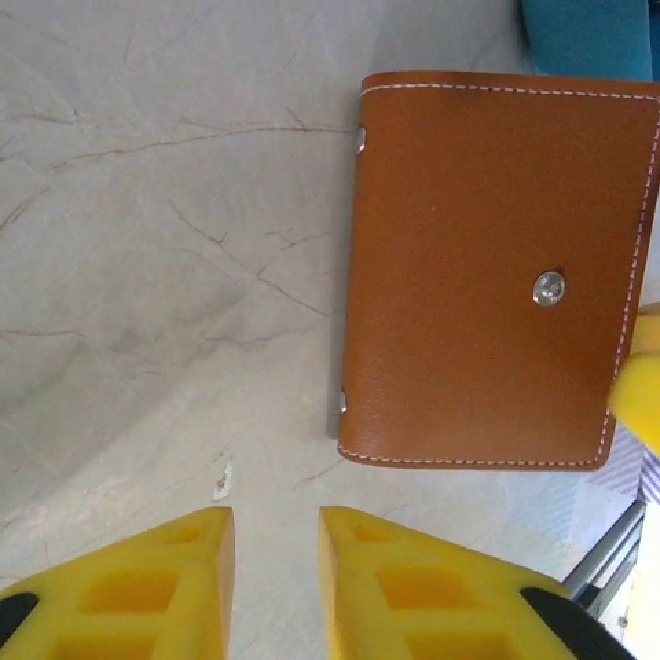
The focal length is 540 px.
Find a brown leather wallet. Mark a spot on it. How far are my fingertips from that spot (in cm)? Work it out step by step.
Where the fingertips would meet: pixel (275, 536), depth ≈ 9.3 cm
Brown leather wallet: pixel (506, 189), depth ≈ 13.6 cm
Forward = object depth − fingertip depth = 13.6 − 9.3 = 4.3 cm
Right of the fingertips ≈ 5.9 cm
Down from the fingertips ≈ -7.1 cm
Distance = √(forward² + right² + down²) = √(4.3² + 5.9² + (-7.1)²) = 10.2 cm
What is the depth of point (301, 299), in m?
0.147
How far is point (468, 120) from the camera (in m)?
0.133
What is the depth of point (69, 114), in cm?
9.6
